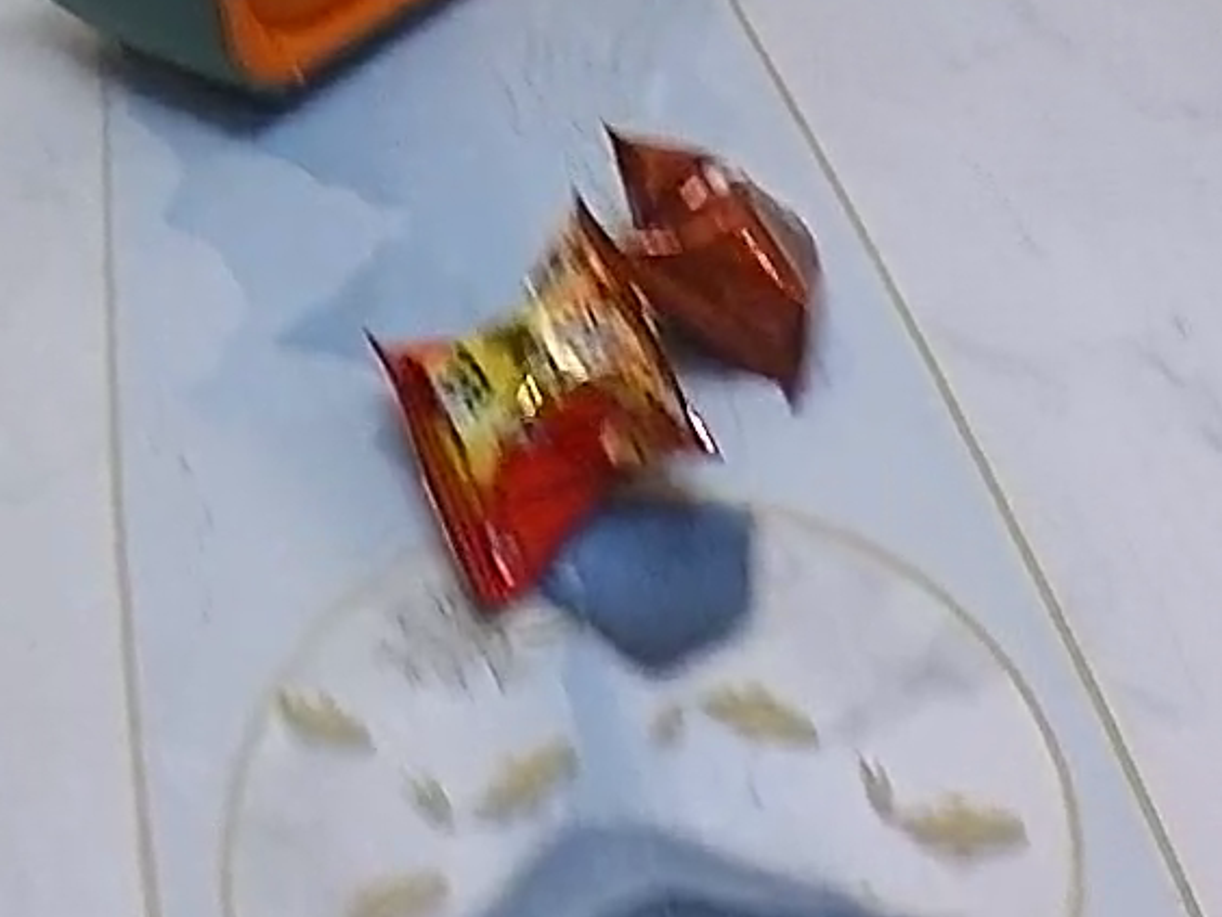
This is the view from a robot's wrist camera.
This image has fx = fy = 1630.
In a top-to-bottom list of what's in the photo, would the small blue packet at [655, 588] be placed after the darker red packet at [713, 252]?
yes

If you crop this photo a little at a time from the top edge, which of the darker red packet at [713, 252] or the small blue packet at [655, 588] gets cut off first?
the darker red packet

